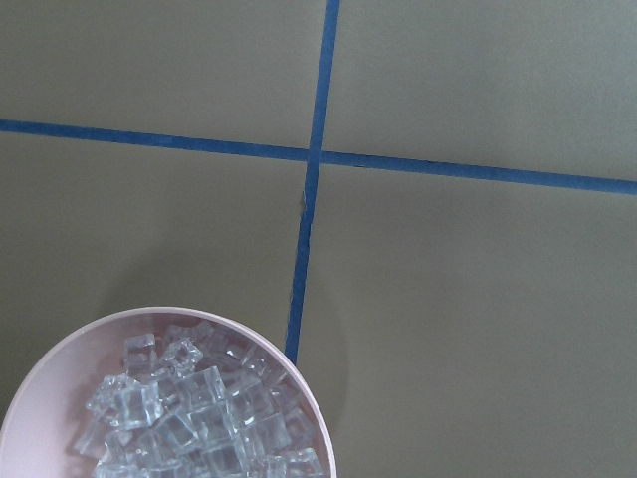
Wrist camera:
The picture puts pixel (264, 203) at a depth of 367 millimeters.
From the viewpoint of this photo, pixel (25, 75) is 384 millimeters away.
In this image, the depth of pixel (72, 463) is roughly 322 millimeters.
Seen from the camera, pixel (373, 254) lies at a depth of 361 millimeters.
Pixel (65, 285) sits 375 millimeters from the camera.
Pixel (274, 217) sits 366 millimeters from the camera.
